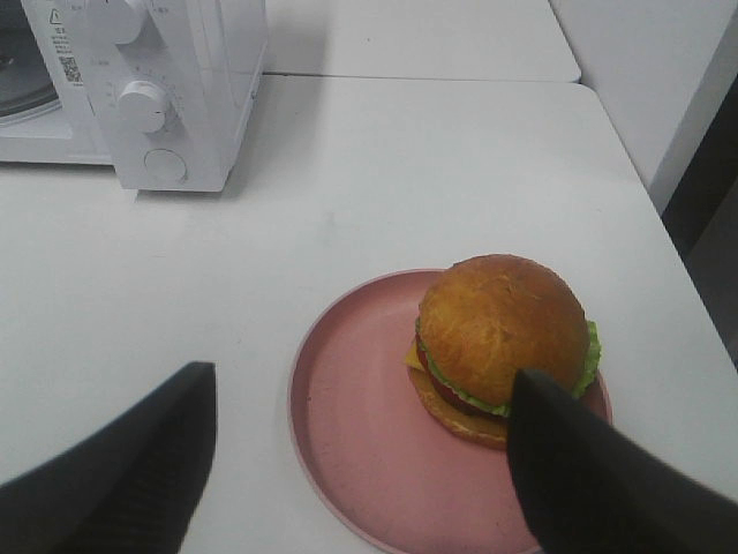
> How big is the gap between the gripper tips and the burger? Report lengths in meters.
0.21
